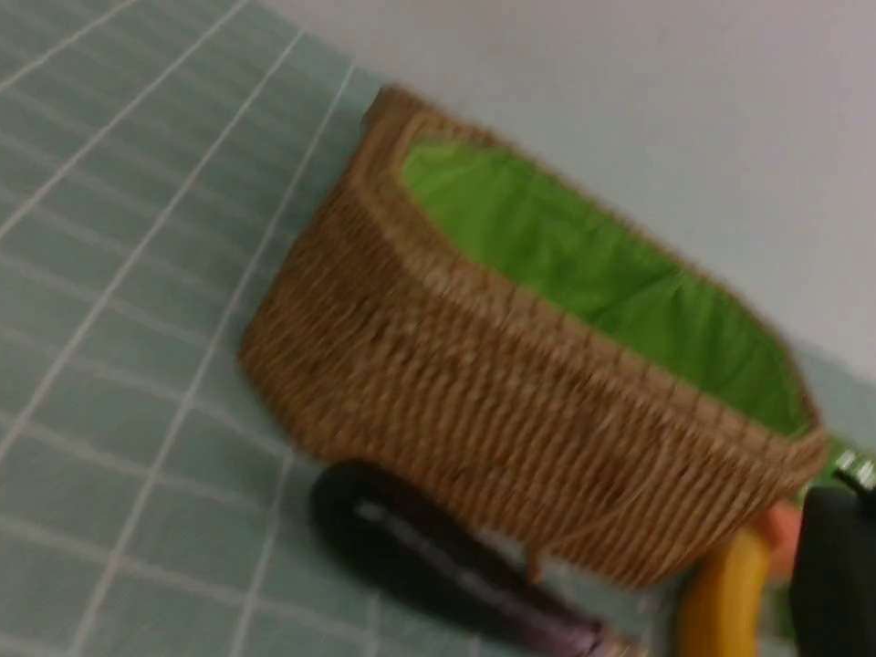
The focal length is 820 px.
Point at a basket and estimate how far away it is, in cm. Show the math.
Location: (495, 411)
Endpoints: (299, 237), (775, 501)
Apparent span = sqrt((775 - 299)^2 + (501 - 237)^2) = 544 px
Physical span ≈ 24.3 cm
Depth = focal length * physical span / apparent span = 820 * 24.3 / 544 = 36.6 cm
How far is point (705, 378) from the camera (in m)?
0.485
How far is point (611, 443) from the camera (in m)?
0.350
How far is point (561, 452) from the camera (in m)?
0.355
